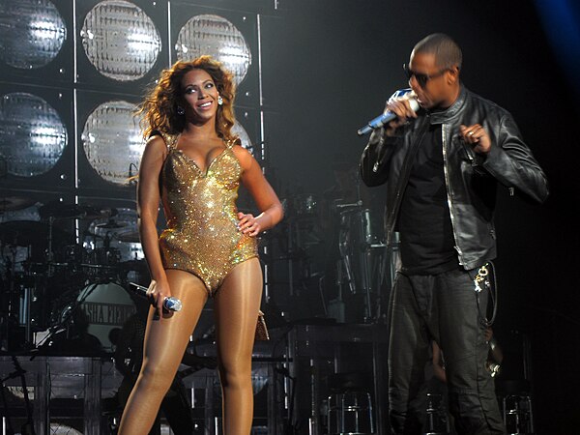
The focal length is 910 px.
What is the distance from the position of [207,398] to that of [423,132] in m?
4.87

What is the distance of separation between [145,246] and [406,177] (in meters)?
1.01

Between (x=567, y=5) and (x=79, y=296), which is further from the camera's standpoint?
(x=79, y=296)

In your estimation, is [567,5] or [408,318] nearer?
[408,318]

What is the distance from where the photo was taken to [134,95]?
406 inches

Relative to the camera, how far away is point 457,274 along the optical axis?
3125mm

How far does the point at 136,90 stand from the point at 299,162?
2043 mm

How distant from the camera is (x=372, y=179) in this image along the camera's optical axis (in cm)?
339

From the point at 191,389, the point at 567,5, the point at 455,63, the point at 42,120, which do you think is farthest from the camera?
the point at 42,120

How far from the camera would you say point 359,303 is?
8883 mm

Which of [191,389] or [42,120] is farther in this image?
[42,120]

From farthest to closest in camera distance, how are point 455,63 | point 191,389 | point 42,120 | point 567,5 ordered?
1. point 42,120
2. point 191,389
3. point 567,5
4. point 455,63

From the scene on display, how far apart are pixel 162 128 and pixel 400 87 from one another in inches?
236

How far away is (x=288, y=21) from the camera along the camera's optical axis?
10914mm

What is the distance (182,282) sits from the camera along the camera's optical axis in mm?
3430

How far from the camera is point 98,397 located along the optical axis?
7184 mm

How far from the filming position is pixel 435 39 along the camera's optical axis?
3.22 metres

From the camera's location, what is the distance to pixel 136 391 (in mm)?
3273

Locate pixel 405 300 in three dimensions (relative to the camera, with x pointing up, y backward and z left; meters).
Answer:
(-0.29, -3.24, -0.41)

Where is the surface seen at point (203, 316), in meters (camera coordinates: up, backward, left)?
(-1.01, -9.27, 0.88)

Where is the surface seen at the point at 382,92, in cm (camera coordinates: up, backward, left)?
(133, -968, -98)

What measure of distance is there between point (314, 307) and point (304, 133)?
2160 mm

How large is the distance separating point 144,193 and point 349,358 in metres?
4.76
